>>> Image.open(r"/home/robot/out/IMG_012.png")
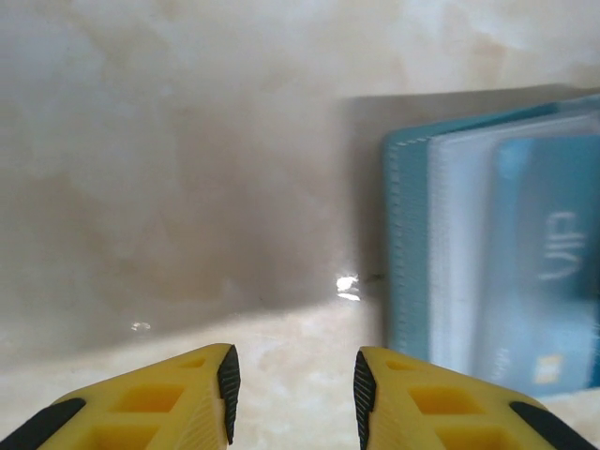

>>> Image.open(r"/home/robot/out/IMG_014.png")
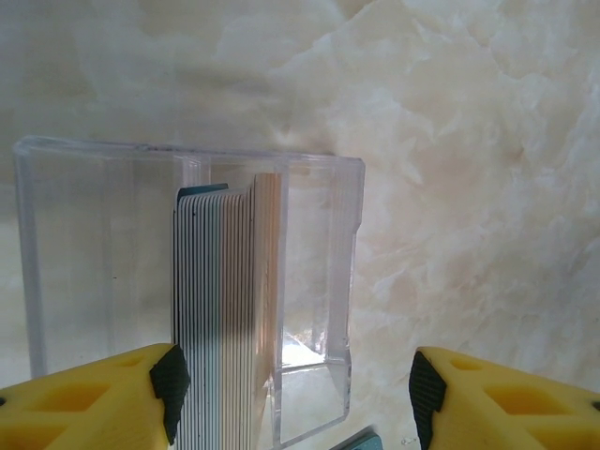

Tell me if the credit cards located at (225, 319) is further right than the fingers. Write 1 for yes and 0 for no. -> 0
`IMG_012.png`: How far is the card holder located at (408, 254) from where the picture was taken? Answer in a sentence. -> Measured from the camera, the card holder located at (408, 254) is 10.7 cm away.
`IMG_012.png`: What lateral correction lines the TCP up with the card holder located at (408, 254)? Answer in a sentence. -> The side offset from the fingertips to the card holder located at (408, 254) works out to 3.2 cm right.
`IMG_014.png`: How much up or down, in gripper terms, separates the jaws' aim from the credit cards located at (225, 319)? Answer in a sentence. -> Viewed through the wrist-mounted camera, the credit cards located at (225, 319) are displaced vertically from the gripper's boresight by 1.0 cm up.
